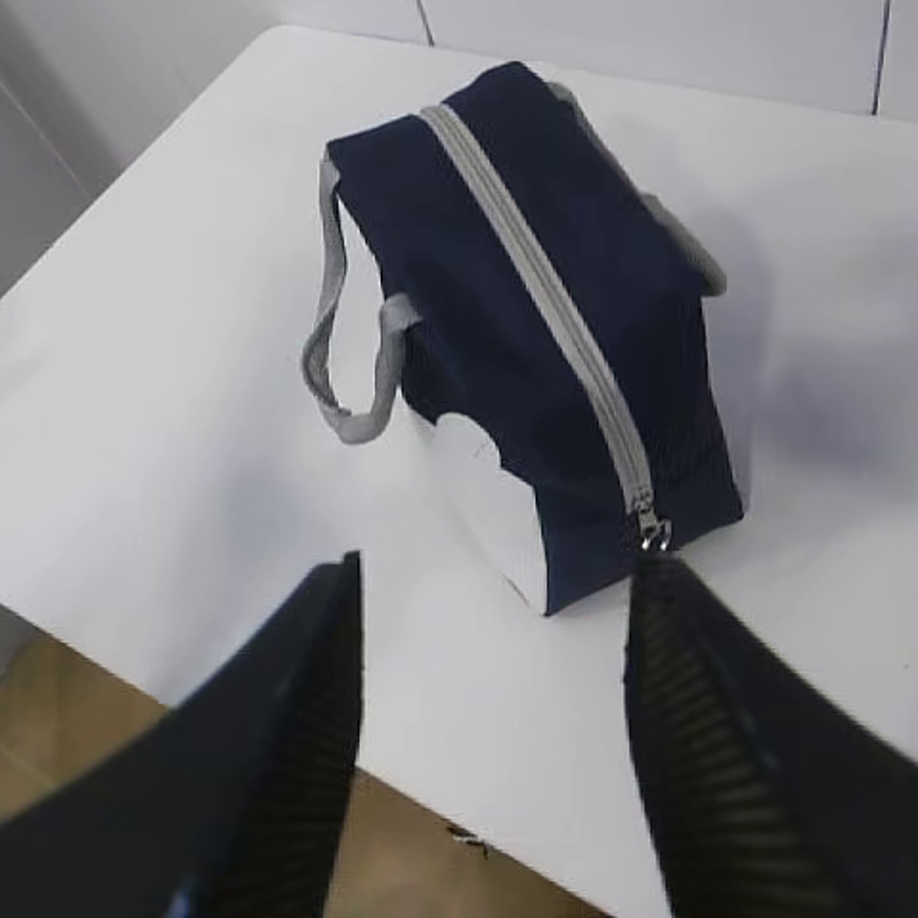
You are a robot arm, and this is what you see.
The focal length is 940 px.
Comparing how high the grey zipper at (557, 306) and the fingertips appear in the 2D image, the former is higher.
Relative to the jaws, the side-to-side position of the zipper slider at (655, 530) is 87 mm to the right.
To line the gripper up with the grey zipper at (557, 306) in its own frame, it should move 34 mm to the right and 46 mm down.
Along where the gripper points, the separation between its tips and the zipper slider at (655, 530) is 300 mm.
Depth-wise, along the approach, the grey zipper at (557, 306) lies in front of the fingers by 282 mm.
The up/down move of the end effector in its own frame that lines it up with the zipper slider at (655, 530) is 167 mm down.
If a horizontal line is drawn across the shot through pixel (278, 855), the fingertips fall above it.
